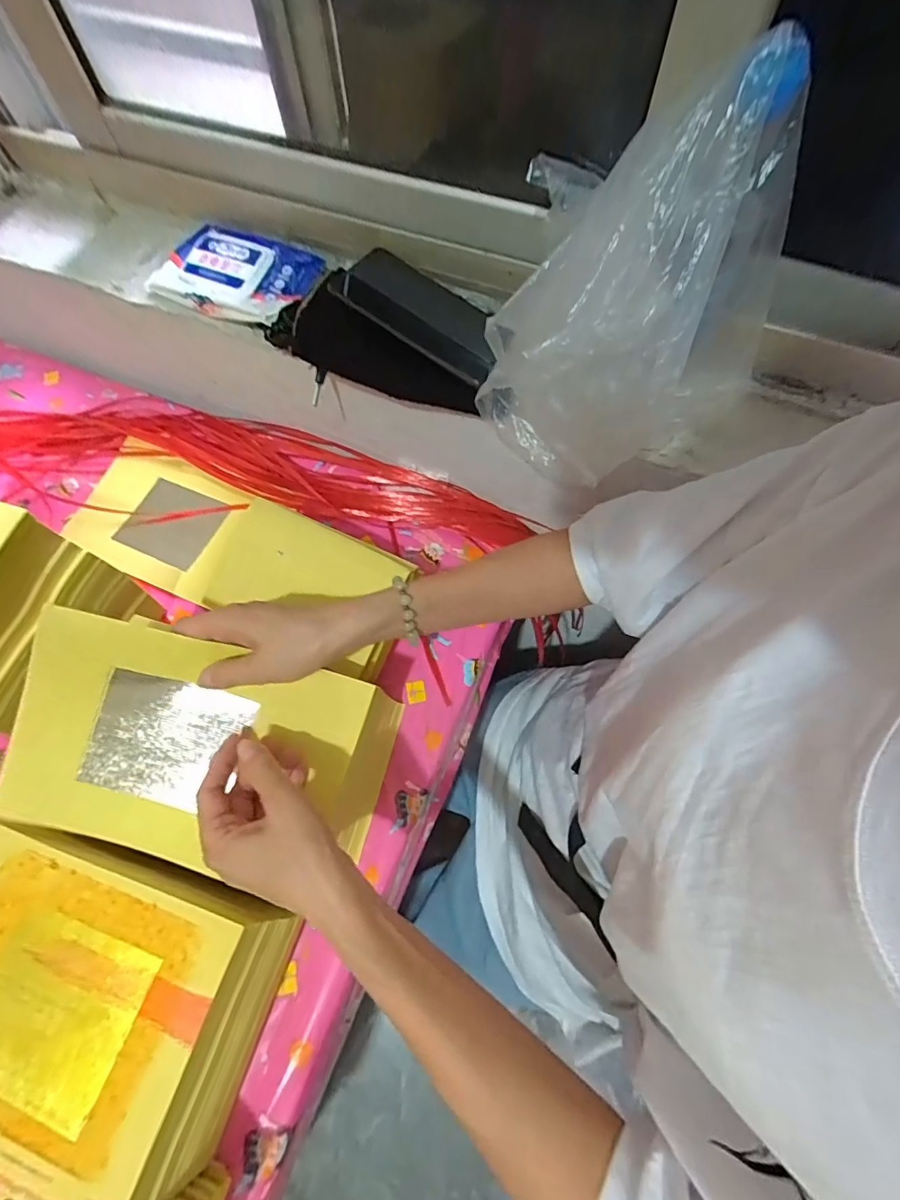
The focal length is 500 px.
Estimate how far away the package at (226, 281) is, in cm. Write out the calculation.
Edges: (147, 288), (326, 264)
Physical size ≈ 18.1 cm
Apparent size = √((326 - 147)² + (288 - 264)²) = 181 px
Depth = focal length × physical size / apparent size = 500 × 18.1 / 181 = 50.0 cm
